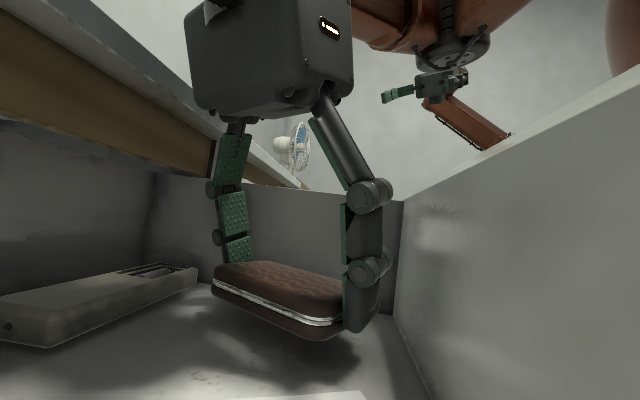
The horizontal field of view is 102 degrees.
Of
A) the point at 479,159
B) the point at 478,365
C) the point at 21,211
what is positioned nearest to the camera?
the point at 478,365

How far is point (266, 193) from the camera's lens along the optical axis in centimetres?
27.5

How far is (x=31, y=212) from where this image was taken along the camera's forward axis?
0.18 metres

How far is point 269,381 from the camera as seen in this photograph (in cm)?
12.6

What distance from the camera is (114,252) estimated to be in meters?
0.25

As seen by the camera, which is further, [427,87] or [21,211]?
[427,87]

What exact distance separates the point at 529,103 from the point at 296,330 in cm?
231.4

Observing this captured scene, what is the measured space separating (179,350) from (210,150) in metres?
0.23

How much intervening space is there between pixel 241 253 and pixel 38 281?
0.471 feet

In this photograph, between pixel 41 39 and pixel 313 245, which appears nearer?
pixel 41 39

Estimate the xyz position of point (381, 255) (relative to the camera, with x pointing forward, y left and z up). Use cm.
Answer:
(14.1, -3.3, -3.0)

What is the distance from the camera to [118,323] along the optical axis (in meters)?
0.16

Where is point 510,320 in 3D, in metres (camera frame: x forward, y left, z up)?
(0.076, -0.056, -0.035)

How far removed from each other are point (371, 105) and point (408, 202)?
184.2cm

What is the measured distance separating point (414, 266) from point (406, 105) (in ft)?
6.33

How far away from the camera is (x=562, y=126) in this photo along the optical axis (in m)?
0.07

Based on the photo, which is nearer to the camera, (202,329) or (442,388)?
(442,388)

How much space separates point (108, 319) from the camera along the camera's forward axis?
15.5 centimetres

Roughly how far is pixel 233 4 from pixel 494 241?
0.16m

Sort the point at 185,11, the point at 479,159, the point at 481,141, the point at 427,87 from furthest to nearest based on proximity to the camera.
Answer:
1. the point at 185,11
2. the point at 481,141
3. the point at 427,87
4. the point at 479,159

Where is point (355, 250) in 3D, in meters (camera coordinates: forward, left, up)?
(0.138, -0.019, -0.027)

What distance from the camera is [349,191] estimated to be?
0.431 feet

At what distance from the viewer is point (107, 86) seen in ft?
0.60
